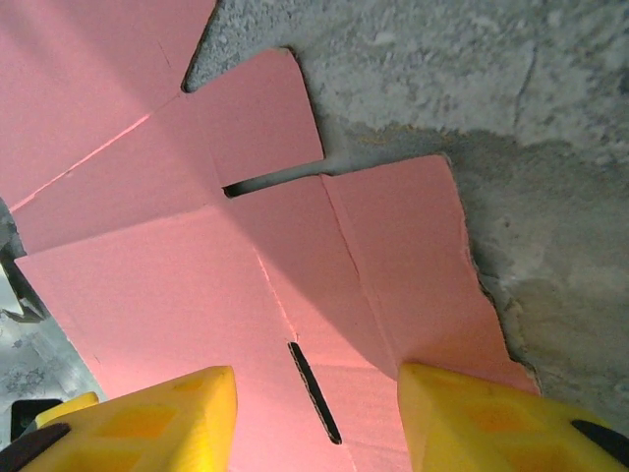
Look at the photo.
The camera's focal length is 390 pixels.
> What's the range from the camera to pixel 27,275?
roughly 10.1 inches
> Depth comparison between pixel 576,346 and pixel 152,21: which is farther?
pixel 152,21
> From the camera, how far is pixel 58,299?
roughly 9.5 inches
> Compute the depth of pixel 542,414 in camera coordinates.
roughly 2.6 inches
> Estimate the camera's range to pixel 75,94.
roughly 5.0 inches
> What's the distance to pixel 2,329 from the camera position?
roughly 22.9 inches
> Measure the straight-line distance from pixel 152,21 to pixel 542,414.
roughly 4.6 inches
